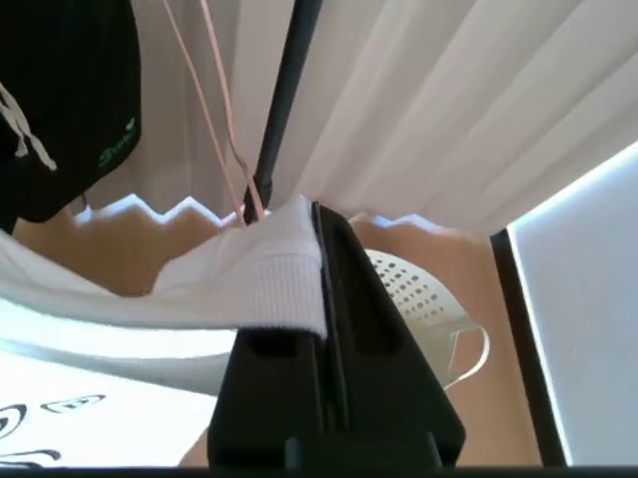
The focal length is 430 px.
I need to know: is the spot at pixel (x=431, y=209) over 70 centimeters from the camera?
Yes.
Tell me how far it is between the spot at pixel (x=621, y=359) and the spot at pixel (x=524, y=44). Answer in a sentence.
The actual distance between the spot at pixel (x=621, y=359) and the spot at pixel (x=524, y=44) is close to 76.9 centimeters.
Report the depth value at the spot at pixel (x=524, y=44). Answer in a sentence.
In camera coordinates, the spot at pixel (x=524, y=44) has a depth of 84.7 centimeters.
